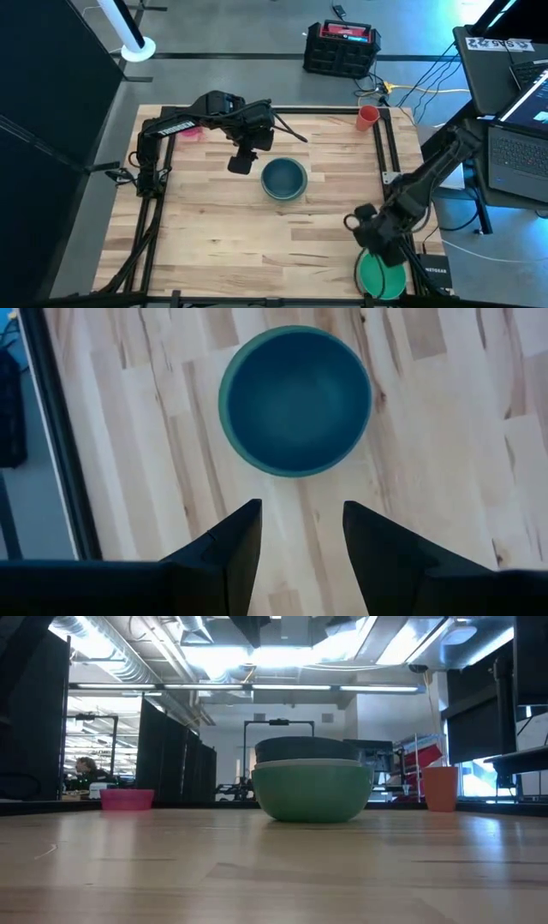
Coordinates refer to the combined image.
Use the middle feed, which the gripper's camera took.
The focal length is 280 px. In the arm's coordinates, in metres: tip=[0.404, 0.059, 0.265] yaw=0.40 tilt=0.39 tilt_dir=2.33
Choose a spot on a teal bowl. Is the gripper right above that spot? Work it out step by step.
Teal bowl: pixel (295, 400)
Spot straight below the gripper: (313, 481)
Gap right in the picture ≈ -0.021 m
Gap up in the picture ≈ 0.100 m
Picture right, in the arm's axes = (cos(yaw), sin(yaw)) = (cos(0.40), sin(0.40)) = (0.921, 0.389)
Picture up, in the arm's axes = (-sin(yaw), cos(yaw)) = (-0.389, 0.921)
Move = gap right × picture right + gap up × picture up = -0.021 × (0.921, 0.389) + 0.100 × (-0.389, 0.921) = (-0.058, 0.084) m
Goal = tip + move = (0.404, 0.059) + (-0.058, 0.084) = (0.346, 0.143) m
Length of the move = √((-0.058)² + 0.084²) = 0.102 m
Lined up (within 0.02 m)? 0.102 ≥ 0.02, so no
